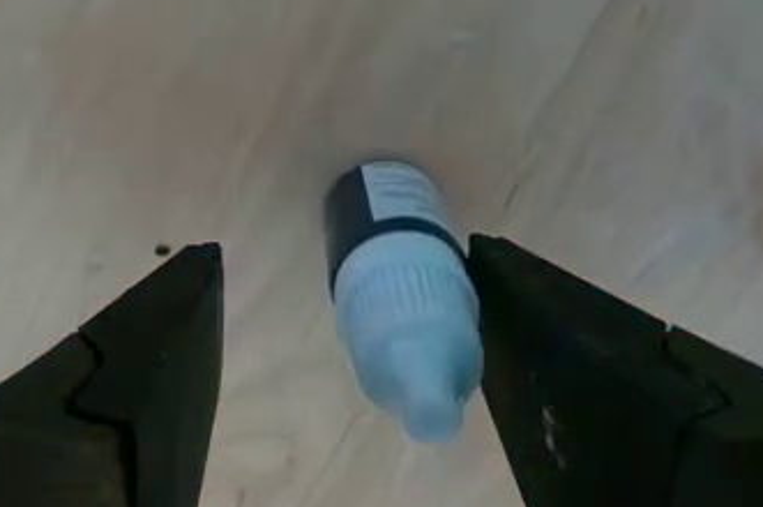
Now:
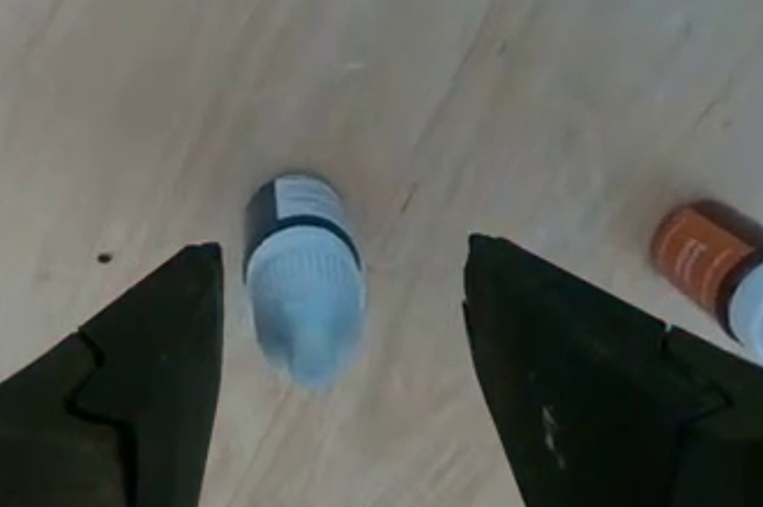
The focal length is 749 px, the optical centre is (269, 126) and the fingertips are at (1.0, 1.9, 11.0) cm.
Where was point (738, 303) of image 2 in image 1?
out of view
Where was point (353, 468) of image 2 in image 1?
[435, 483]
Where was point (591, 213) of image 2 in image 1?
[731, 209]
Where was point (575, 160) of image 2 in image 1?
[716, 148]
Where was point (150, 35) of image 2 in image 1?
out of view
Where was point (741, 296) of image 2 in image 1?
out of view
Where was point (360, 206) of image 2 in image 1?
[459, 197]
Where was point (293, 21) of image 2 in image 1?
out of view
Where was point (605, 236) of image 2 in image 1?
[746, 236]
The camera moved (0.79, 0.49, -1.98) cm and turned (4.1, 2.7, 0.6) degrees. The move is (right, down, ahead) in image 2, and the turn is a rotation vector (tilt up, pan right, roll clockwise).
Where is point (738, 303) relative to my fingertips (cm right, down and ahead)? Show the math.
In image 1: out of view, so can't triangulate
Depth: about 11.9 cm
Right of the camera = (x - centre x) * depth / focal length = (738 - 269) * 11.9 / 749 = 7.5 cm
Down from the camera = (y - centre y) * depth / focal length = (303 - 126) * 11.9 / 749 = 2.8 cm
Offset = (right, down, depth) - fingertips = (7.5, 2.8, 11.9) - (1.0, 1.9, 11.0) = (6.5, 0.9, 0.9) cm
Is that point where the fingertips would close? no
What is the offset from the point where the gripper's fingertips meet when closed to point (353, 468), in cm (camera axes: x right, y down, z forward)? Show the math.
In image 1: (435, 483)
Lens distortion: small
Corrected for the turn = (435, 483) rotated by (-4.1, -2.7, -0.6) degrees = (408, 546)
Shift in y = 546 - 468 = 78 px
Pixels from centre = 546 - 126 = 420 px
Depth = (focal length * move down - pixels from centre * move ahead) / shift = (749 * 0.49 - 420 * (-1.98)) / 78 = (367.01 - (-831.6)) / 78 = 1198.61 / 78 = 15.4 cm
Right of the camera = (x - centre x) * depth / focal length = (353 - 269) * 15.4 / 749 = 1.7 cm
Down from the camera = (y - centre y) * depth / focal length = (468 - 126) * 15.4 / 749 = 7.0 cm
Offset = (right, down, depth) - fingertips = (1.7, 7.0, 15.4) - (1.0, 1.9, 11.0) = (0.7, 5.1, 4.4) cm
Is that point where the fingertips would close? no
